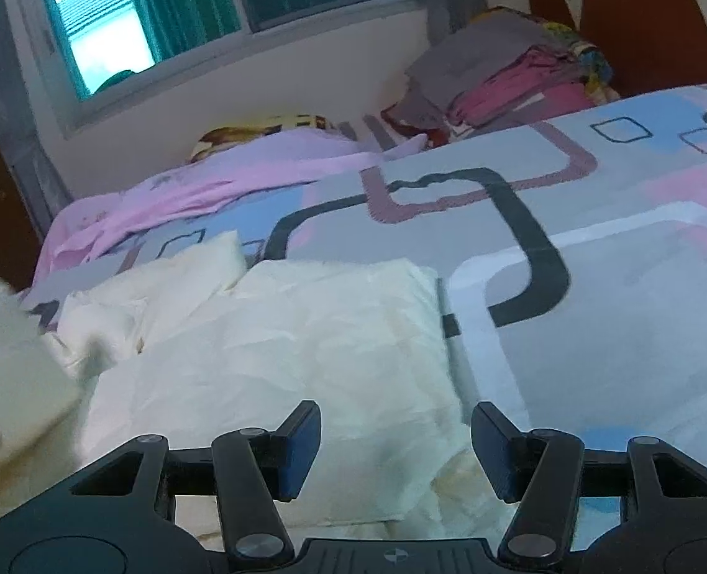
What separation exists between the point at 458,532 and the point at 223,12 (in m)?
1.851

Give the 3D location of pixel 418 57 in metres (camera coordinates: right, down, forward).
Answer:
(0.236, -0.898, 1.642)

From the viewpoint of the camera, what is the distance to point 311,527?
190 mm

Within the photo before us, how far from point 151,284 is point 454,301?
0.270 metres

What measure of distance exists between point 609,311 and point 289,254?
11.53 inches

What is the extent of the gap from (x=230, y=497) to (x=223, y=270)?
31.4 cm

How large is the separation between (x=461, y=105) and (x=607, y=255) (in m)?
0.995

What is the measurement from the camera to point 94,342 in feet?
1.211

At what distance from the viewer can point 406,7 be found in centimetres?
155.0

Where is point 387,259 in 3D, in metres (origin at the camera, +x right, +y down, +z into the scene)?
(0.029, -0.023, 0.386)

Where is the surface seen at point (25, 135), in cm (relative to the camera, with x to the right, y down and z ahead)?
(-134.1, -61.5, 145.8)

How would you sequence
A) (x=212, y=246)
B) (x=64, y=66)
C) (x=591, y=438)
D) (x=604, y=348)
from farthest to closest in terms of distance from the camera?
(x=64, y=66)
(x=212, y=246)
(x=604, y=348)
(x=591, y=438)

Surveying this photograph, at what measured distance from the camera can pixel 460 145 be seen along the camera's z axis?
0.535 m

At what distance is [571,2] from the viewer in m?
1.208

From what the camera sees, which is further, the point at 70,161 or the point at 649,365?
the point at 70,161

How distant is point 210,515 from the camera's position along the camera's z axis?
0.648ft

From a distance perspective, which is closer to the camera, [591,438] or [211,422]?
[591,438]

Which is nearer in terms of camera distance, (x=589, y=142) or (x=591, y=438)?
(x=591, y=438)

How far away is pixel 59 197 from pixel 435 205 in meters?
1.800

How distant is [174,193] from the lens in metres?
0.734

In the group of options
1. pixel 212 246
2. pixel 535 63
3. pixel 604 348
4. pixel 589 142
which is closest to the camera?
pixel 604 348

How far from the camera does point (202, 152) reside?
1.399m

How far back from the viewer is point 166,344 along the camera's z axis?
1.106 feet
